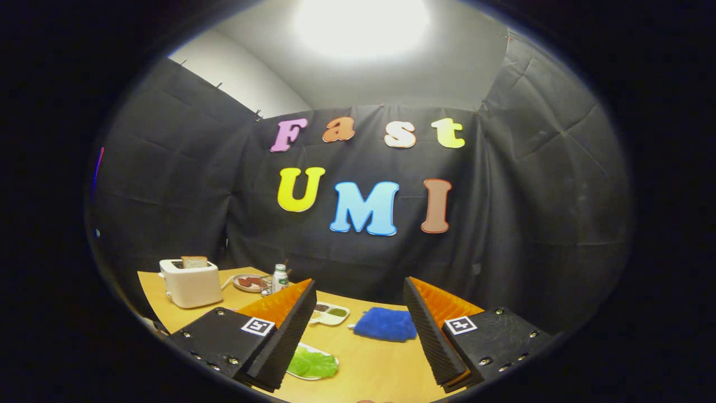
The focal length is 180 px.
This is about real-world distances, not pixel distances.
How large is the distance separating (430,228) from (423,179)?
0.196 metres

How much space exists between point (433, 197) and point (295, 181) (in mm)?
561

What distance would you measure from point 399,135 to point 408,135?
3.5cm

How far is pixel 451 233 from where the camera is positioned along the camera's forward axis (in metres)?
0.579

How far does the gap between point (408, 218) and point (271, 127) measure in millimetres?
874

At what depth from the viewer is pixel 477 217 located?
21.48 inches

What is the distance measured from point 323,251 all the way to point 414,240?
336 mm

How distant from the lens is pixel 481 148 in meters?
0.559

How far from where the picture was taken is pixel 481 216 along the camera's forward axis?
1.776 ft

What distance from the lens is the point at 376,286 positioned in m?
0.609

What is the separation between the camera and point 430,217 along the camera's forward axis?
595mm

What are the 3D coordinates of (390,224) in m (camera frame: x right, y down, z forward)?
(0.094, 0.060, 0.620)

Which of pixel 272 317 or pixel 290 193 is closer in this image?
pixel 272 317

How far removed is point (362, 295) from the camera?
2.017ft

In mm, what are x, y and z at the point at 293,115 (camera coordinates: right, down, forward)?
(-362, -555, 786)

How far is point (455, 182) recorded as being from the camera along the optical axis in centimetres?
59.1

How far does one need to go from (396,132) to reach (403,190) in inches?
10.54

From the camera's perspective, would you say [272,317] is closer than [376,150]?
Yes

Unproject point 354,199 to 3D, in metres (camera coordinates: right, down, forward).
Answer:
(-0.032, -0.039, 0.665)

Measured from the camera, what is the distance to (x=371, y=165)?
2.189ft
